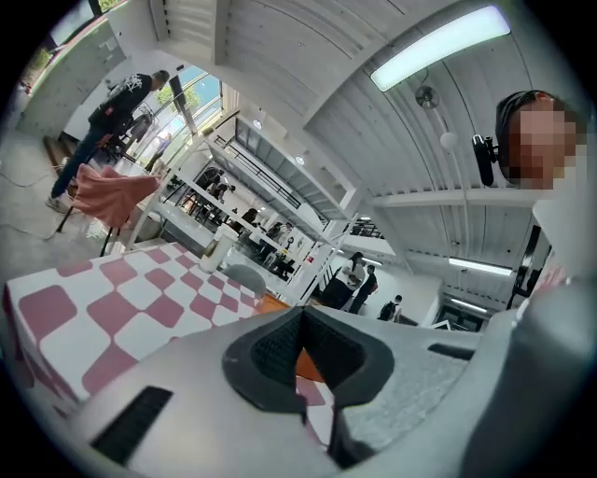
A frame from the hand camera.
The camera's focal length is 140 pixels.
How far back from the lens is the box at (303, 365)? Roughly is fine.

0.3 m

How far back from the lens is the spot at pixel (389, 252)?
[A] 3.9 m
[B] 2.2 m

[A] 3.9 m

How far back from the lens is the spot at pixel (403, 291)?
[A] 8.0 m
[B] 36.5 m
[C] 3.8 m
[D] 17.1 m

[C] 3.8 m

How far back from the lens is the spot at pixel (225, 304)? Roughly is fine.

0.4 m

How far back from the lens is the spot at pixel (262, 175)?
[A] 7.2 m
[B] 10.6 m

[A] 7.2 m

